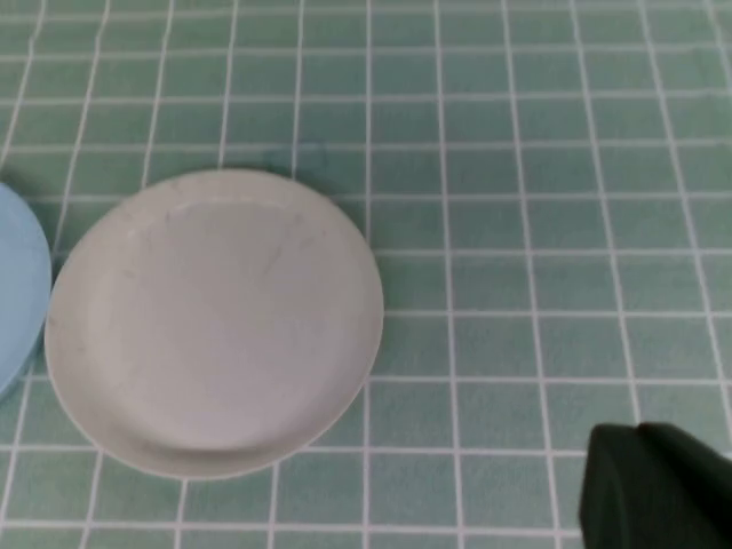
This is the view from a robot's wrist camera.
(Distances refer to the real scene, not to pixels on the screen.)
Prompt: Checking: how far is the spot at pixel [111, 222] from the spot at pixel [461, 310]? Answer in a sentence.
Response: That's roughly 22.3 cm.

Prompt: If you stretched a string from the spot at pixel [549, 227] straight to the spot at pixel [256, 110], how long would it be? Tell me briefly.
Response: Roughly 21.4 cm in a straight line.

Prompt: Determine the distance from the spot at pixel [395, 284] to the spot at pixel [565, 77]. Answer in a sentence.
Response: I get 19.9 cm.

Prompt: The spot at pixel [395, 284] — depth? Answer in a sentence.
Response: It's about 42.5 cm away.

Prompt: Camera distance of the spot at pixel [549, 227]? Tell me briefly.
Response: Maybe 43.9 cm.

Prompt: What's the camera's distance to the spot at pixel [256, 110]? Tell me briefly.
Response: Close to 48.1 cm.

